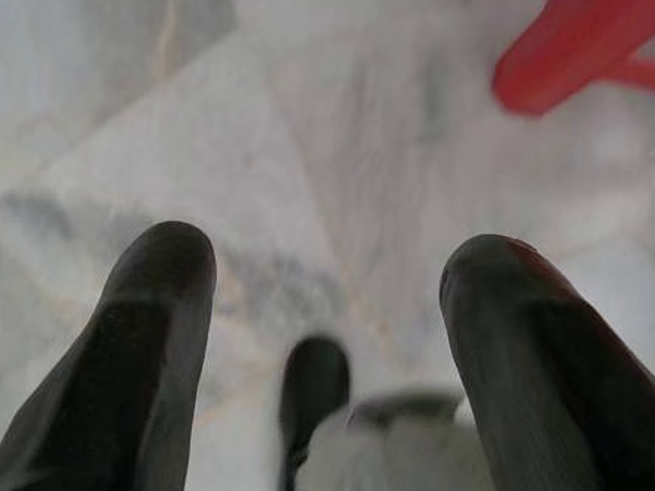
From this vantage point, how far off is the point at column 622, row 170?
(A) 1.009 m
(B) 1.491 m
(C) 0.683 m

C

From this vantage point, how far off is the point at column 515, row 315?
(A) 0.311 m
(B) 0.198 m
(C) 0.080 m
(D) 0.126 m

C

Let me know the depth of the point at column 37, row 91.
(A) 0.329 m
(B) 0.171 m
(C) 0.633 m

C

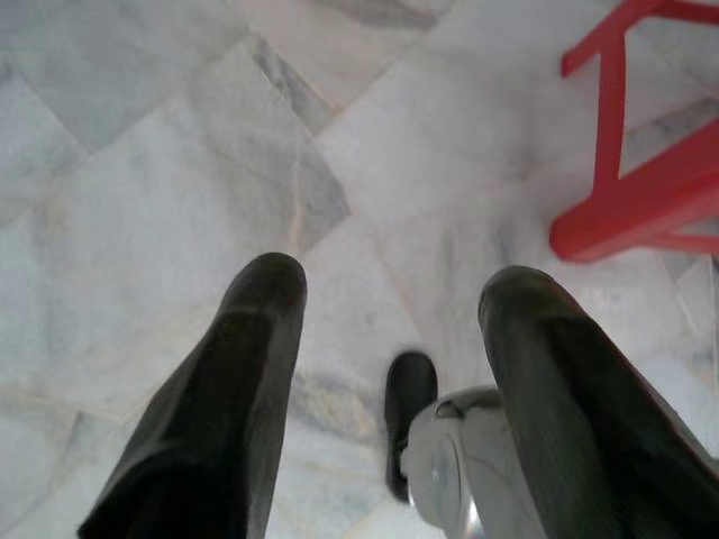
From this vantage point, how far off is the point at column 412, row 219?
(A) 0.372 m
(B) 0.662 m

B

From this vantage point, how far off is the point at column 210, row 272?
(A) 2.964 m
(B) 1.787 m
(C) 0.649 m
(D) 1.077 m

C

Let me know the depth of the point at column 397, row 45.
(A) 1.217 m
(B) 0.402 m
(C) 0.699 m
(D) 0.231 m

C

